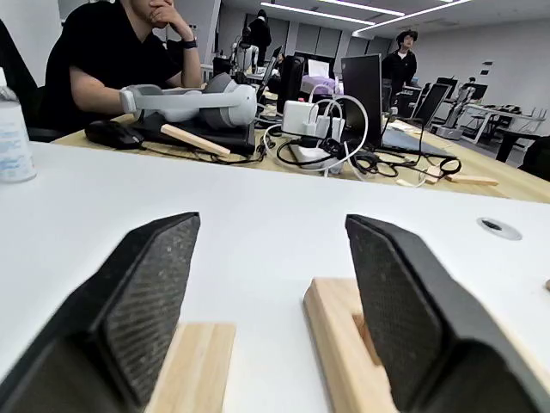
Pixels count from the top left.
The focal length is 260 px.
**How far away does the spot at pixel (294,160) sit from the point where this was shot? Give it in inches.**
21.1 inches

**How far from the spot at pixel (294,160) is the spot at pixel (130,249)? Give it in inches.**
19.4 inches

**Need depth of the spot at pixel (404,181) from the camera. Give it in inches.**
21.4 inches

**The spot at pixel (404,181) is how far from the spot at pixel (317,292)? Give it in inches.**
17.6 inches

**Find the distance between the spot at pixel (543,379) and the camera. Give it in inches.**
6.3 inches

**Next, the distance between the spot at pixel (543,379) and the spot at pixel (394,187). Give it in inches.**
13.8 inches

**Which is farther from the spot the photo was taken from, the spot at pixel (317,292) or the spot at pixel (130,249)?**
the spot at pixel (317,292)

